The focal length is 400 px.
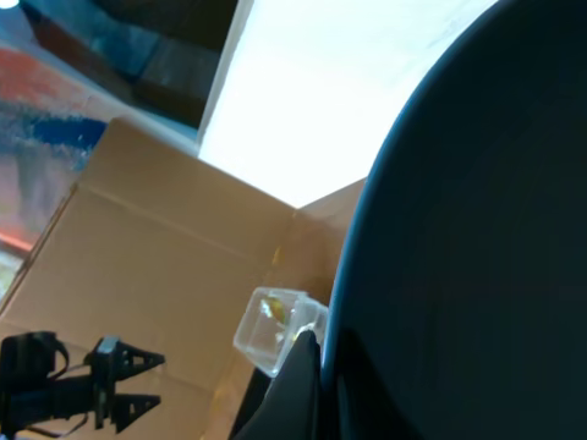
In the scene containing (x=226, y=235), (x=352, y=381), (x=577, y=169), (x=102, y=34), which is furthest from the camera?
(x=226, y=235)

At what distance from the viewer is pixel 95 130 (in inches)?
45.47

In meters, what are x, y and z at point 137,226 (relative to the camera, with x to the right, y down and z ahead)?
(-0.437, 0.019, 1.151)

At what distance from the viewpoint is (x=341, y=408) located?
0.061 meters

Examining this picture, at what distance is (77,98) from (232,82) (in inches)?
25.05

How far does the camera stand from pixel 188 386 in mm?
1131

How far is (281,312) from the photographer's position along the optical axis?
69.9 centimetres

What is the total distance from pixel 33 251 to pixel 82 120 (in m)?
0.377

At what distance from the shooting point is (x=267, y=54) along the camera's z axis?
0.625 meters

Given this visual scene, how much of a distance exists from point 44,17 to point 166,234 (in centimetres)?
58.6

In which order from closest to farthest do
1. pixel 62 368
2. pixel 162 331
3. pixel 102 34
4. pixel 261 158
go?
pixel 62 368 → pixel 102 34 → pixel 261 158 → pixel 162 331

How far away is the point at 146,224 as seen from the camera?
116.0 centimetres

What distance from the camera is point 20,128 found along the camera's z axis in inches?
43.04

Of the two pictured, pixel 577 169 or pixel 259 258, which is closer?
pixel 577 169

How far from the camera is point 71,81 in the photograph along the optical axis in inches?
45.07

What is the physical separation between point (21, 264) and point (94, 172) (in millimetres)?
296

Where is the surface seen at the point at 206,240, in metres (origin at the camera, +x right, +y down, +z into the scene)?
(-0.257, 0.060, 1.204)

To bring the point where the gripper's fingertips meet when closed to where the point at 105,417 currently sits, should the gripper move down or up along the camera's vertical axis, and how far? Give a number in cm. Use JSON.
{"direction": "down", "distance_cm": 26.9}

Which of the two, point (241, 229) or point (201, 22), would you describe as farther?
point (241, 229)

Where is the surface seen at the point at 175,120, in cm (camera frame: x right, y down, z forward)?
(-32.8, -28.0, 113.6)

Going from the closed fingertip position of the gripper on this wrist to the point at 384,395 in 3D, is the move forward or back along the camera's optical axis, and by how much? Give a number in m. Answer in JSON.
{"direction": "back", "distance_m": 0.032}

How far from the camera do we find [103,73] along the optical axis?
1042 millimetres

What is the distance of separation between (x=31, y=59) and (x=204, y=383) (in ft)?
3.318

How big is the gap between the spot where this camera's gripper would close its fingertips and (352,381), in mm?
29

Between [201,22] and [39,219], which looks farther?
[39,219]

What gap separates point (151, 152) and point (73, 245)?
1.080ft

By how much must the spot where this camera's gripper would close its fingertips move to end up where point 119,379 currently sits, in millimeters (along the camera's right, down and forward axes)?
(-263, 202, 509)
